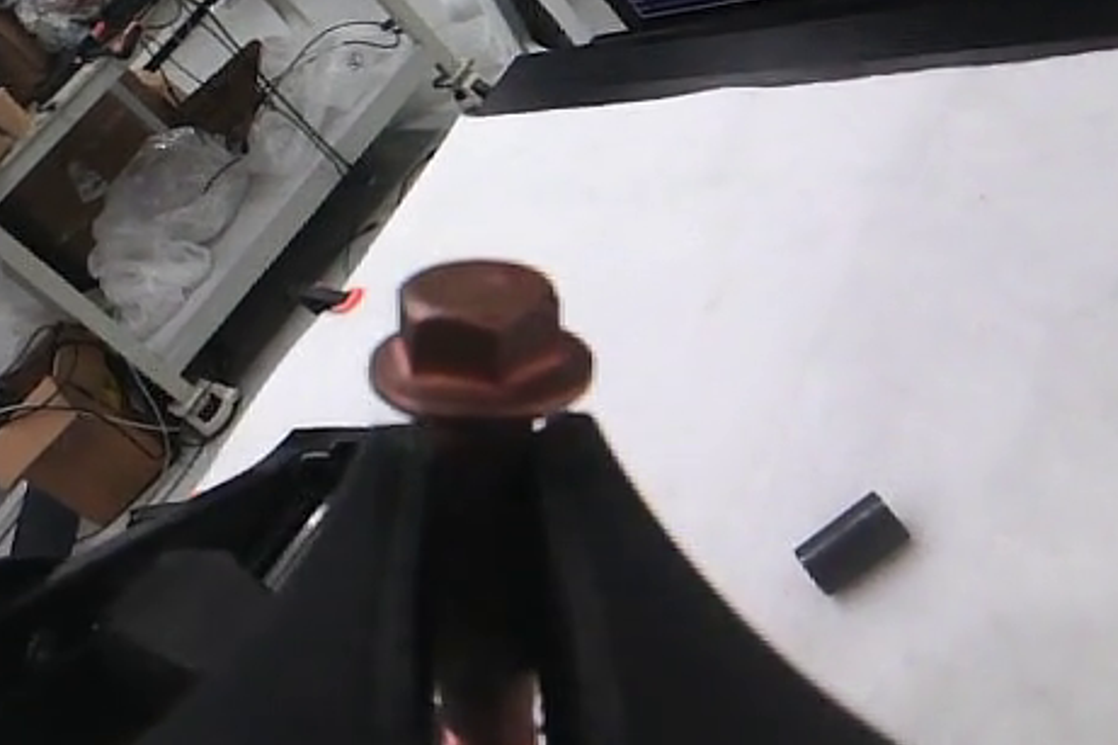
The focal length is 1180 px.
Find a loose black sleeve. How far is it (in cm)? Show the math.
Location: (852, 539)
Endpoints: (810, 579), (895, 515)
Apparent size = sqrt((895 - 810)^2 + (579 - 515)^2) = 106 px
Physical size: about 3.5 cm
Depth = focal length * physical size / apparent size = 1180 * 3.5 / 106 = 39.0 cm
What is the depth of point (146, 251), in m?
2.87
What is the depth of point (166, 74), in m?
3.08
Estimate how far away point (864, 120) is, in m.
0.56
